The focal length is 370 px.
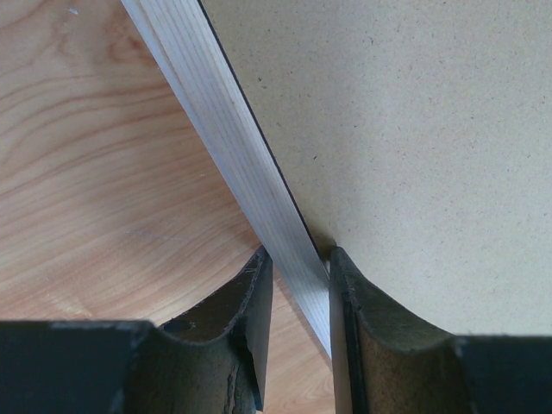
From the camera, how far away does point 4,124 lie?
110 millimetres

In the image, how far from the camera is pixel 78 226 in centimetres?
13.1

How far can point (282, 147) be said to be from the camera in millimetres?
124

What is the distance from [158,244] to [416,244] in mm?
106

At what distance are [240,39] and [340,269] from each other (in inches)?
2.84

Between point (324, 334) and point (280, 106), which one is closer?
point (280, 106)

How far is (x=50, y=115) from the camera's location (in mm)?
111

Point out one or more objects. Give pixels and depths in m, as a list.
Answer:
- brown backing board (467, 156): 0.138 m
- desk (35, 172): 0.119 m

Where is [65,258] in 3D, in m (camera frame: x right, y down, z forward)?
(-0.074, 0.018, 0.137)

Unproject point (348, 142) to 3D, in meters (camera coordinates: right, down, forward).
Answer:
(0.025, -0.022, 0.127)

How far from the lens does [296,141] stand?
12.3 cm

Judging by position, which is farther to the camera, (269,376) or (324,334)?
(269,376)

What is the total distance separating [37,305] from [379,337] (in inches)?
5.35

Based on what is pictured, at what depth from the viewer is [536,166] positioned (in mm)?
148

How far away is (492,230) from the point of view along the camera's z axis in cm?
16.3

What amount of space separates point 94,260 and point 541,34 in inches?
6.84

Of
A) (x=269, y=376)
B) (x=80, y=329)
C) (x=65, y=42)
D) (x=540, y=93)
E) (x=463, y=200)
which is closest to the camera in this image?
(x=80, y=329)

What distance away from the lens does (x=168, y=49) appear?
0.099 m
